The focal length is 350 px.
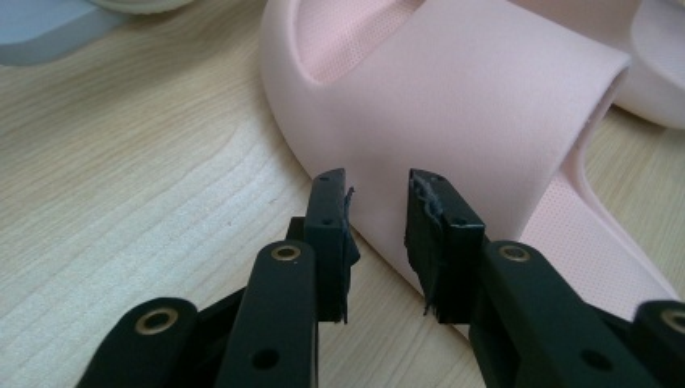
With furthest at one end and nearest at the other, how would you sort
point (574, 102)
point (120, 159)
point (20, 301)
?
point (120, 159) > point (20, 301) > point (574, 102)

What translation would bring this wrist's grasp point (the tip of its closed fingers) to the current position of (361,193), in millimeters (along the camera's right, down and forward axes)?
(-3, -8, 21)

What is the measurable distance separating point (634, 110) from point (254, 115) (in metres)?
0.246

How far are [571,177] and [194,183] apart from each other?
18.3 centimetres

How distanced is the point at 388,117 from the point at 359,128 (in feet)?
0.038

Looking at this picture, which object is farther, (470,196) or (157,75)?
(157,75)

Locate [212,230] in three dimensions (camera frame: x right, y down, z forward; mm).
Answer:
(-52, 14, 139)

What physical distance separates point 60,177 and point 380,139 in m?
0.120

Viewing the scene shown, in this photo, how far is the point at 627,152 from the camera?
225mm

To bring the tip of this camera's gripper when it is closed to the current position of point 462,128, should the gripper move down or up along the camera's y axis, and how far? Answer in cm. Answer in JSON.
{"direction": "up", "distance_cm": 2.6}

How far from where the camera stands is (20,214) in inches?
4.84

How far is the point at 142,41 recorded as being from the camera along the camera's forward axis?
0.513 feet

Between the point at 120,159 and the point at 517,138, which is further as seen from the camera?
the point at 120,159

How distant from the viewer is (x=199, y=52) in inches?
6.38

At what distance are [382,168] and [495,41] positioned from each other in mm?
53

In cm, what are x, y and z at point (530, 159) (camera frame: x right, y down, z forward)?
(5.0, -0.9, 9.4)

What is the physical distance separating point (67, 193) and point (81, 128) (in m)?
0.027

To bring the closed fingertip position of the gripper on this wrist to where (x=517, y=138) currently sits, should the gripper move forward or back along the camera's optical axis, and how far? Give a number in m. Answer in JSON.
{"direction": "back", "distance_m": 0.019}

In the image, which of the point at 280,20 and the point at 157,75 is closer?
the point at 280,20

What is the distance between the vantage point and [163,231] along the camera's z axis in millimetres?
134

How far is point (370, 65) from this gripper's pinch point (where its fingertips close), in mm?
49

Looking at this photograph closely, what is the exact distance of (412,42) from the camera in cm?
11.4

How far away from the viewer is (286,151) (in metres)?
0.159

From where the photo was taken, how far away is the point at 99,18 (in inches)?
5.77

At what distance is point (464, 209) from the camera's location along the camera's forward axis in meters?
0.080

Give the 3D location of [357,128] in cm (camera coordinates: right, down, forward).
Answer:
(0.5, -2.2, 11.6)

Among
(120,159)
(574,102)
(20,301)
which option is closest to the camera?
(574,102)
